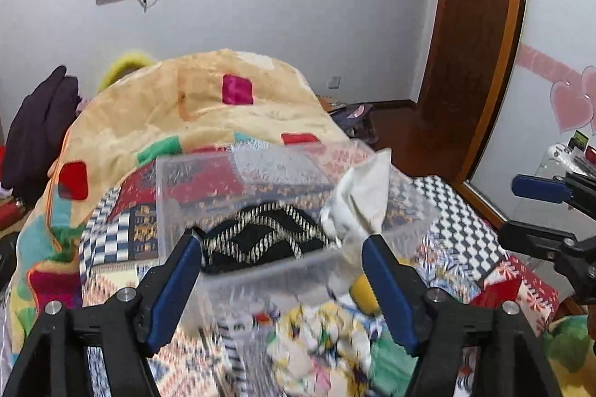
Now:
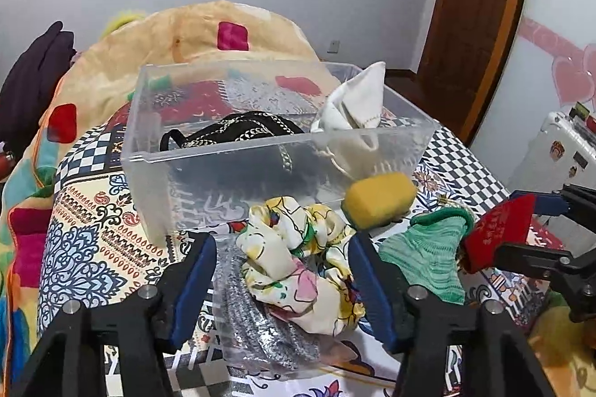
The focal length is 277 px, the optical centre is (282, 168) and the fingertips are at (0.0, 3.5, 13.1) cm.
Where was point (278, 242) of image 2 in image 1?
[299, 350]
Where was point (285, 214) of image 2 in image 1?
[304, 323]
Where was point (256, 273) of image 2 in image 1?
[284, 374]
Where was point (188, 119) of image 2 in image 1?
[202, 198]
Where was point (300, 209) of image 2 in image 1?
[316, 316]
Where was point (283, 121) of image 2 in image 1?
[295, 211]
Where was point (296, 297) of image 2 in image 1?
[315, 388]
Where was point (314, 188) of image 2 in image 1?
[325, 275]
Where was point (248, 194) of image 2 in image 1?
[268, 286]
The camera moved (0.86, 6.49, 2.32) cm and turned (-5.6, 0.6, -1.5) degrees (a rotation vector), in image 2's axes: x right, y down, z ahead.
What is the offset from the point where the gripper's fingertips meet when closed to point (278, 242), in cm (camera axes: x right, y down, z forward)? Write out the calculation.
Same point in image 1: (299, 350)
Lens distortion: too large to triangulate
Depth ≈ 13.1 cm
Right of the camera = (x − centre x) × depth / focal length = (278 − 282) × 13.1 / 277 = -0.2 cm
Down from the camera = (y − centre y) × depth / focal length = (242 − 168) × 13.1 / 277 = 3.5 cm
Offset = (right, down, depth) − fingertips = (-0.2, 3.5, 13.1) − (0.0, 3.5, 13.1) = (-0.2, 0.0, 0.0) cm
Is that point where the fingertips would close? yes
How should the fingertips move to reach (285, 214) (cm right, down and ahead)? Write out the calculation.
Same point in image 1: (304, 323)
Lens distortion: too large to triangulate
Depth ≈ 15.2 cm
Right of the camera = (x − centre x) × depth / focal length = (285 − 282) × 15.2 / 277 = 0.2 cm
Down from the camera = (y − centre y) × depth / focal length = (214 − 168) × 15.2 / 277 = 2.5 cm
Offset = (right, down, depth) − fingertips = (0.2, 2.5, 15.2) − (0.0, 3.5, 13.1) = (0.2, -1.0, 2.1) cm
Is that point where the fingertips would close? no
